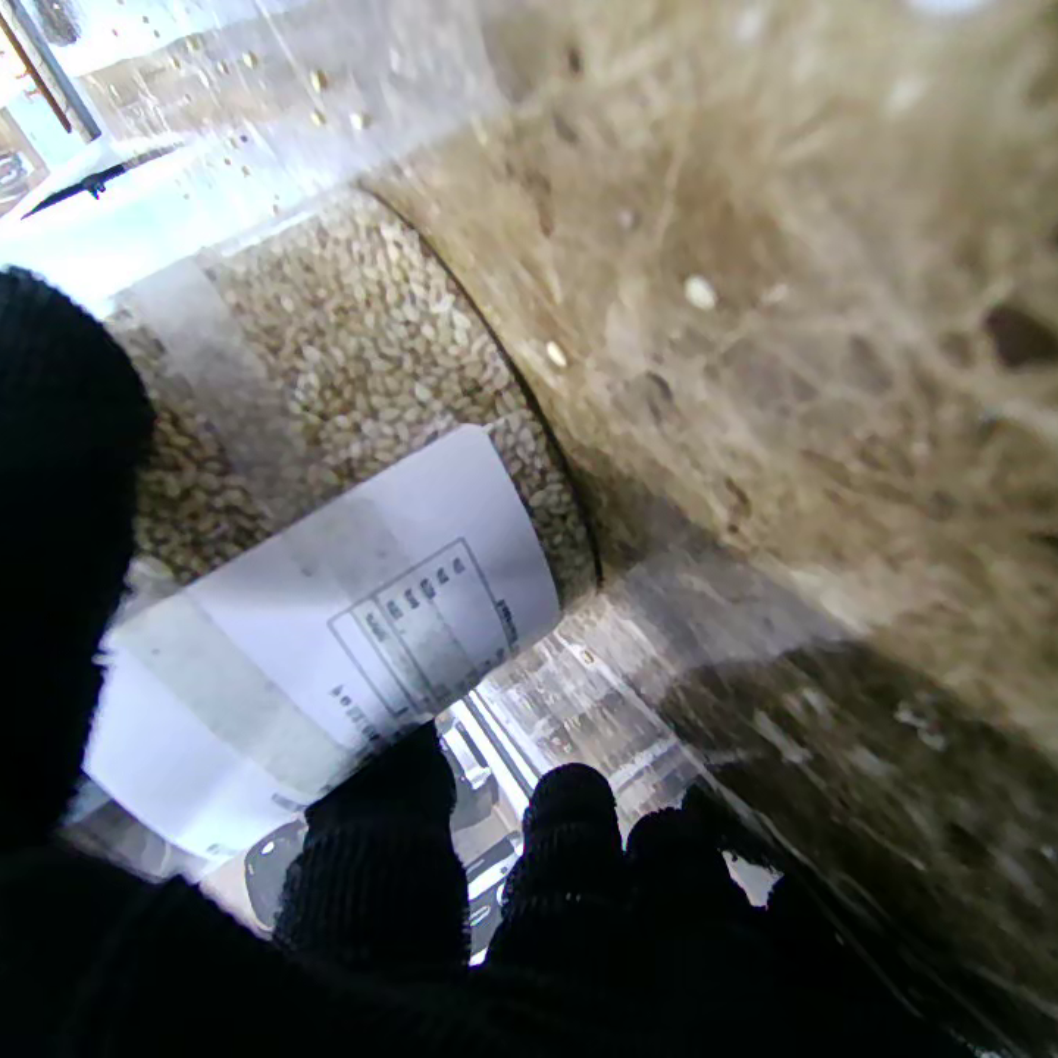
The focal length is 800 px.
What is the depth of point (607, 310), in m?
0.076
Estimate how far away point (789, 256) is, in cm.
5.2
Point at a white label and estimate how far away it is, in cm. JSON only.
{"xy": [321, 644], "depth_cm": 9.5}
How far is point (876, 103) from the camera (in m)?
0.041
